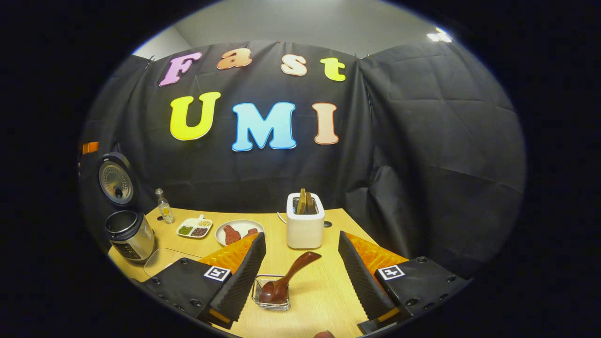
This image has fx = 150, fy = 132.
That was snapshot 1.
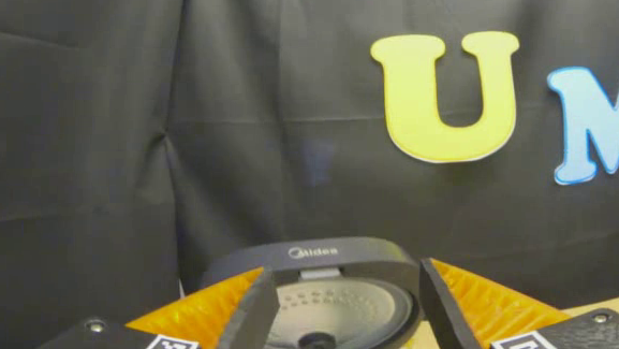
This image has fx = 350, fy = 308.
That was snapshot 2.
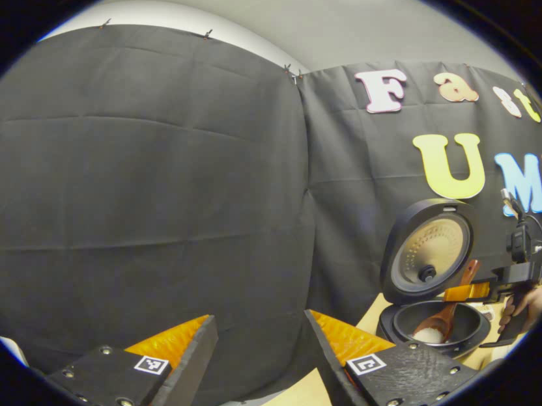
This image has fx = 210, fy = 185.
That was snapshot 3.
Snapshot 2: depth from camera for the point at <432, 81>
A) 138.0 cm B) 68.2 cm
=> B
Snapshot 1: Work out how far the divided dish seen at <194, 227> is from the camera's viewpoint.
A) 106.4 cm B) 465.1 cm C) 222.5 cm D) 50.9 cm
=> D
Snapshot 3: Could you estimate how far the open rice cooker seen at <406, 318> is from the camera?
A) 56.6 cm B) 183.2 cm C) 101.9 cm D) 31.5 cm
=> D
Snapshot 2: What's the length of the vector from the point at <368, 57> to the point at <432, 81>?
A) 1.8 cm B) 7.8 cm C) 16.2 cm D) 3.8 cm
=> C
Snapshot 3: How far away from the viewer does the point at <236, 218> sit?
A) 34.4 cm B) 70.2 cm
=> B
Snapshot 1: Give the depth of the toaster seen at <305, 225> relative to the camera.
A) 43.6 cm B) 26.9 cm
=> A
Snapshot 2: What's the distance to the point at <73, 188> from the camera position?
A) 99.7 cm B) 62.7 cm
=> B
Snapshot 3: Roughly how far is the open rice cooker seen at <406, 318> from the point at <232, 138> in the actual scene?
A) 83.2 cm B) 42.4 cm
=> A
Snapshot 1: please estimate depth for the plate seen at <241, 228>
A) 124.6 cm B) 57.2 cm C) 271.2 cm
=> B
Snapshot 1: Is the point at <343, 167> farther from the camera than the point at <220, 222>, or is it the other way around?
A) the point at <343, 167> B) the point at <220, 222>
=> A
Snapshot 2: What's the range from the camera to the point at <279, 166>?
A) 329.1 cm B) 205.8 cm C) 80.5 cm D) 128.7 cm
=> C
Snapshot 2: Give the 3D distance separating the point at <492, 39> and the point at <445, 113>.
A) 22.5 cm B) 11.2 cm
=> A
